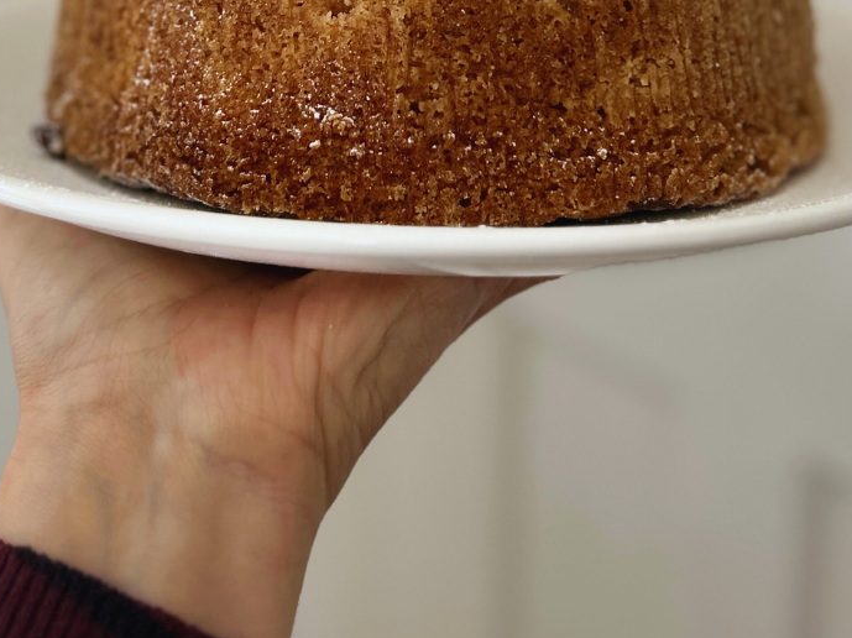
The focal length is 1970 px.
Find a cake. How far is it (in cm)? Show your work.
Pixel: (438, 32)
Edges: (58, 27), (811, 32)
Span in the image = √((811 - 58)² + (32 - 27)²) = 753 px
Physical span ≈ 17.0 cm
Depth = focal length · physical span / span in the image = 1970 · 17.0 / 753 = 44.5 cm
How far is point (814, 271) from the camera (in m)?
0.649
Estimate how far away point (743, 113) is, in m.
0.462
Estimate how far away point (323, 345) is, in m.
0.471
